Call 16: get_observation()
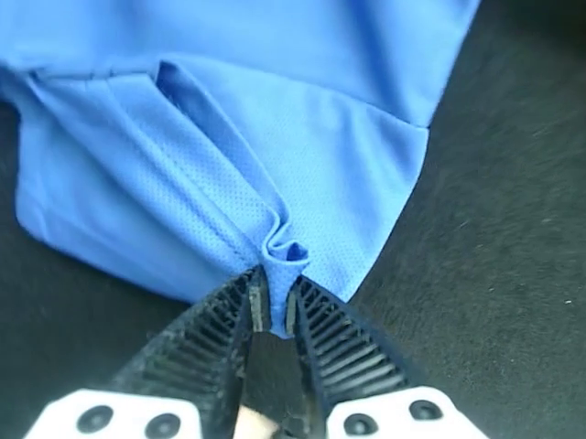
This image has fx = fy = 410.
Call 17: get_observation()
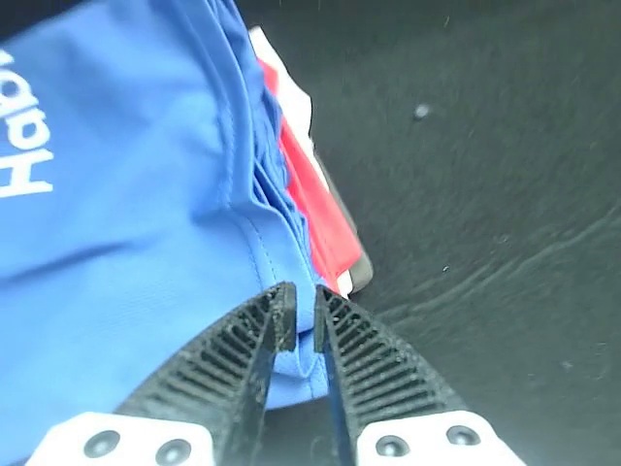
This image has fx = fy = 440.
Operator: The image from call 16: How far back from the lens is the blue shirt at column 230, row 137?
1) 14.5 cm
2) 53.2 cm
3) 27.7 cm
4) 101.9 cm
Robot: 1)
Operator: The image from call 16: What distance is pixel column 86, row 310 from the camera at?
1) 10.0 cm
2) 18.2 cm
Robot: 2)
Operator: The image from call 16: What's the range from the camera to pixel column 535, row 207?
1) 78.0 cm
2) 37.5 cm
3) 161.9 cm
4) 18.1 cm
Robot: 4)
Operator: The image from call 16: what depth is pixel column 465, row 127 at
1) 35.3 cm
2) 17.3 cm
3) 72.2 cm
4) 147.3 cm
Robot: 2)
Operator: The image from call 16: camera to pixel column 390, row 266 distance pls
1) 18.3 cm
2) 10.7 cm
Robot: 1)
